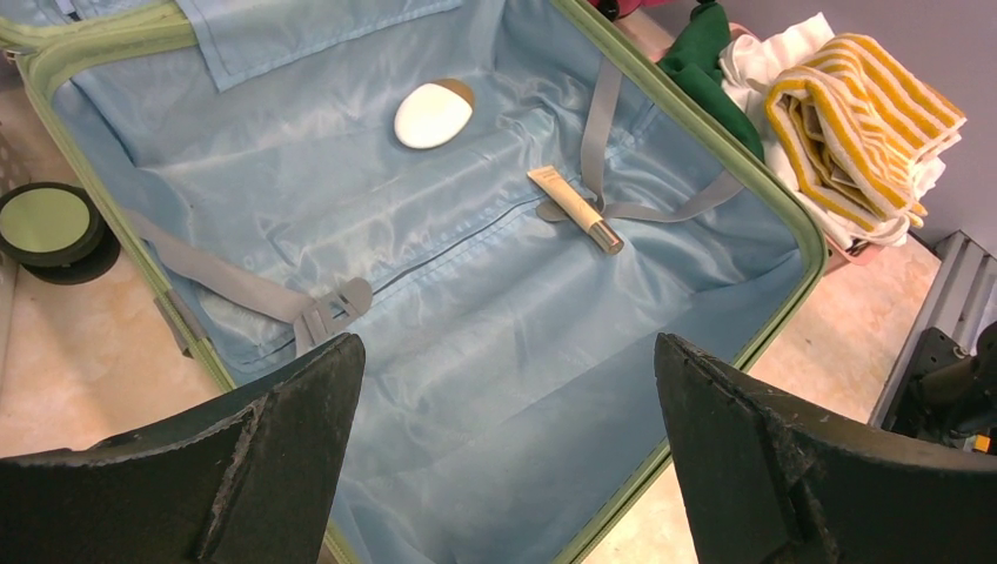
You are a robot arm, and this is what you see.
Distance from the claw tips to the green garment at (690, 64) is estimated at forty-four centimetres.
Lining my fingers up with the small cream tube at (548, 179) takes a sideways move of four centimetres right.
